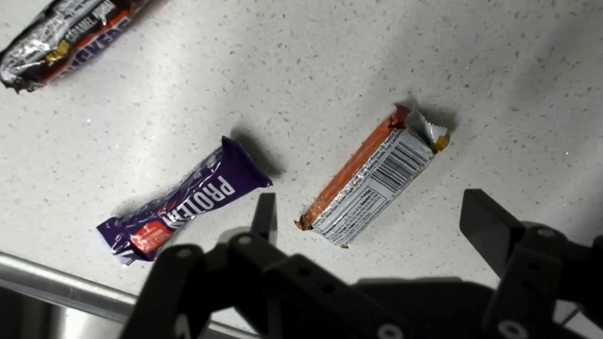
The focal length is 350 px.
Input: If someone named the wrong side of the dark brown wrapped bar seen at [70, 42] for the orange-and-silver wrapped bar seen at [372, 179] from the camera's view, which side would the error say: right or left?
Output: Left.
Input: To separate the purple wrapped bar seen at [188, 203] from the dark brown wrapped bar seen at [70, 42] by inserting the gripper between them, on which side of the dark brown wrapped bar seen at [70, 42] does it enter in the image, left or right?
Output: Right.
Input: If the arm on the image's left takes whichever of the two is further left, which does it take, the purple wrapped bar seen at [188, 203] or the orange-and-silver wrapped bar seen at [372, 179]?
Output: The purple wrapped bar.
